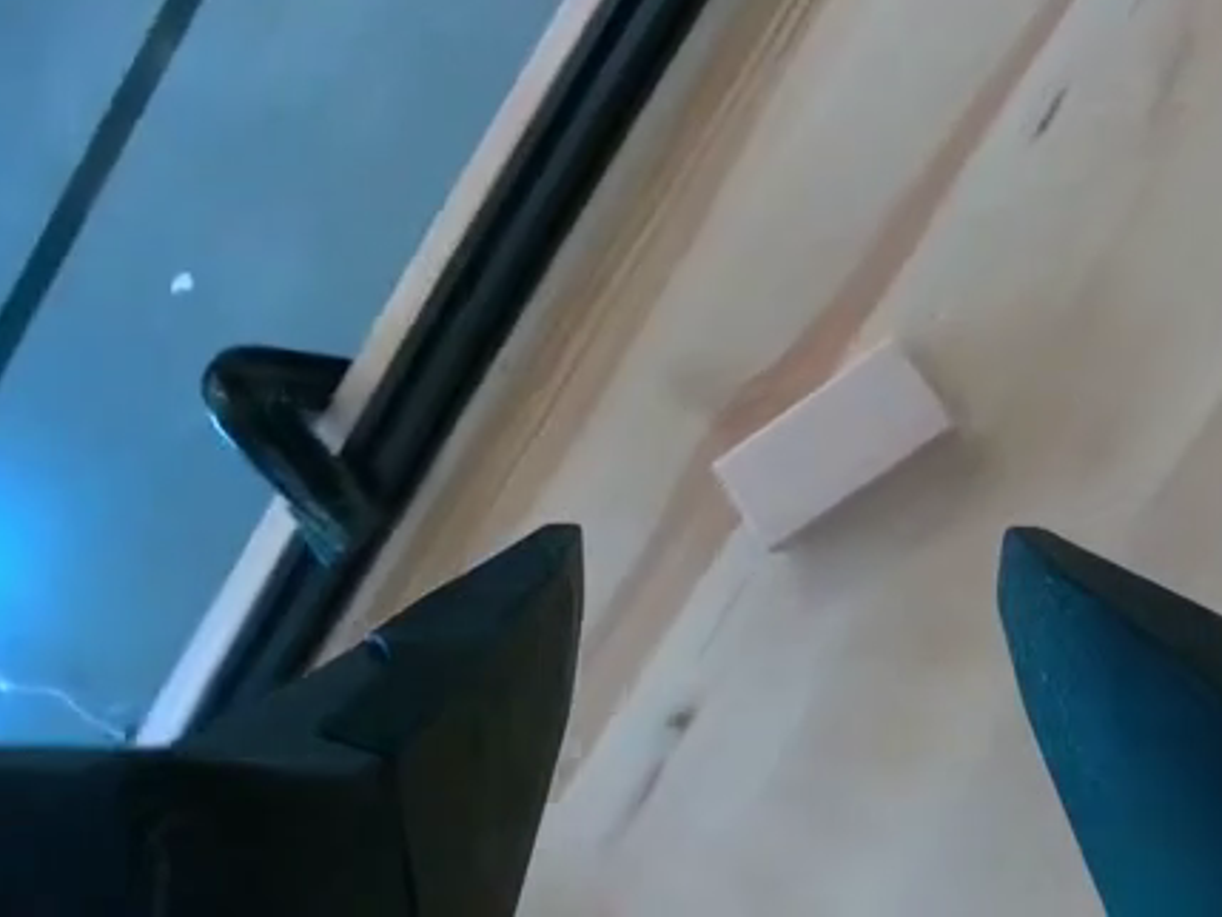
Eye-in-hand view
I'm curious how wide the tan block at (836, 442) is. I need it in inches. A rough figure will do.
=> 1 in
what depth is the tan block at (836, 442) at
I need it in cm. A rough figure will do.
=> 25 cm
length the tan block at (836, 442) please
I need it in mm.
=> 62 mm
